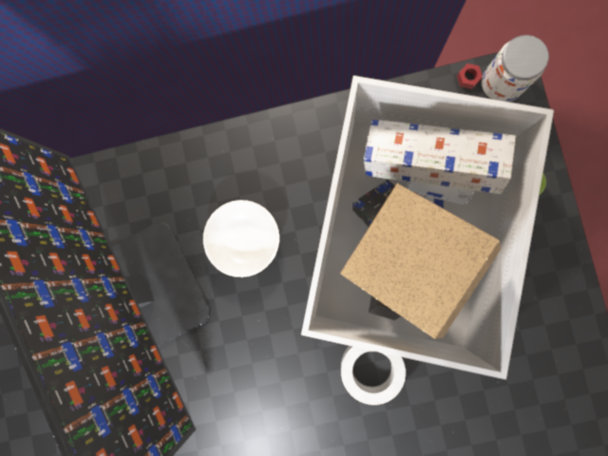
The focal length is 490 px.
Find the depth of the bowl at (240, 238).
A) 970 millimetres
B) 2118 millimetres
A)
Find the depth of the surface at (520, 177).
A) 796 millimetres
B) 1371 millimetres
A)
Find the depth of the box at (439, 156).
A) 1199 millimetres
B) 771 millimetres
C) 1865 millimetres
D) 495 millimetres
B)
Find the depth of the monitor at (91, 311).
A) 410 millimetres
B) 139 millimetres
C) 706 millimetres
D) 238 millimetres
C)
